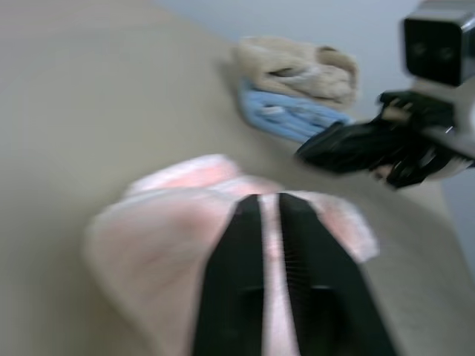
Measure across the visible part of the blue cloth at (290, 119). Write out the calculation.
Actual span ≈ 5.0 cm
Opposite edges: (285, 137), (297, 98)
Span in the image = √((297 − 285)² + (137 − 98)²) = 41 px
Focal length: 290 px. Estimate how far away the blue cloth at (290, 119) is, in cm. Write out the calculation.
Depth = focal length × actual span ÷ span in the image = 290 × 5.0 ÷ 41 = 35.4 cm
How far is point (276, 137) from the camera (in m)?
0.374
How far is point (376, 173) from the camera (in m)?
0.208
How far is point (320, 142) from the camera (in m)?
0.185
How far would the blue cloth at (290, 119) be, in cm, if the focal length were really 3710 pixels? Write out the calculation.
Depth = focal length × actual span ÷ span in the image = 3710 × 5.0 ÷ 41 = 452.4 cm
